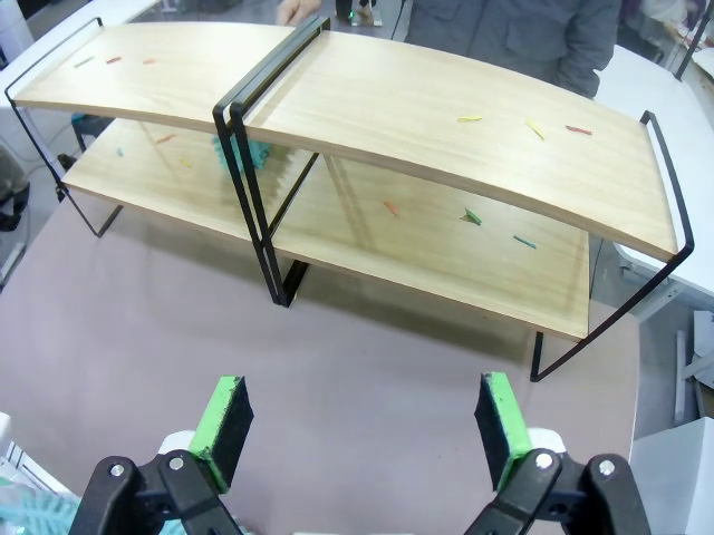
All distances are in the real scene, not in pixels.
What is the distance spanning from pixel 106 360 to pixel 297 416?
0.33 metres

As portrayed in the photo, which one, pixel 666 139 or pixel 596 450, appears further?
pixel 666 139

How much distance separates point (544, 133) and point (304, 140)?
218 millimetres

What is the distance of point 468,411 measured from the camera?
536mm

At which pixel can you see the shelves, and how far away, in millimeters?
[446, 112], 332 millimeters

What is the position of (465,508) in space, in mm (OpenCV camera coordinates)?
(147, 314, 466)

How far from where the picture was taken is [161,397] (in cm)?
53.2

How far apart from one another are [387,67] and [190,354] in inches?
18.85

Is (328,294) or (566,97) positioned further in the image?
(328,294)

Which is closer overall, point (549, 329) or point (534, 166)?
point (534, 166)

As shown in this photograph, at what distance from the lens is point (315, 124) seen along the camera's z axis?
0.32 metres

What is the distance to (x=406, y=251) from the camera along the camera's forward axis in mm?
473

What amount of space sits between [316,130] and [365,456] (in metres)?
0.41

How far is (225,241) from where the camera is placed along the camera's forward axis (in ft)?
2.20

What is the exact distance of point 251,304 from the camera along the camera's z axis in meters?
0.61

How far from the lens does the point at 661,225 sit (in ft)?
0.91

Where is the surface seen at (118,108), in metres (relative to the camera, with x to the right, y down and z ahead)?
(-0.248, -0.174, 0.342)

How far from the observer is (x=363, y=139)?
307mm
